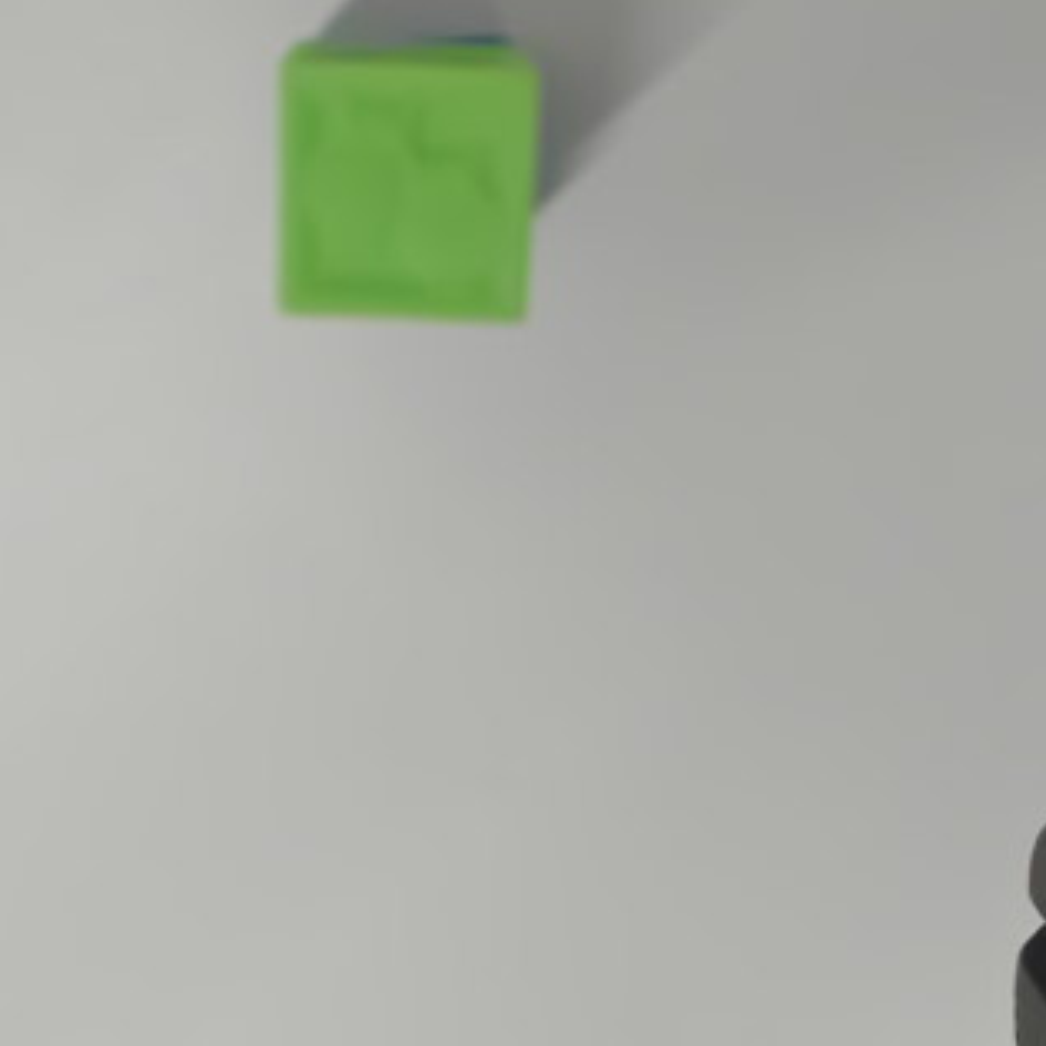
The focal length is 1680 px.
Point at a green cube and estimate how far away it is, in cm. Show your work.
Pixel: (410, 144)
Endpoints: (410, 48), (410, 313)
Size in pixels = 313 - 48 = 265 px
Real size: about 5.7 cm
Distance from the camera = focal length * real size / size in pixels = 1680 * 5.7 / 265 = 36.1 cm
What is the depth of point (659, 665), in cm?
50.1
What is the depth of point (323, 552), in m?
0.491
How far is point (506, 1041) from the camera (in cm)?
54.0
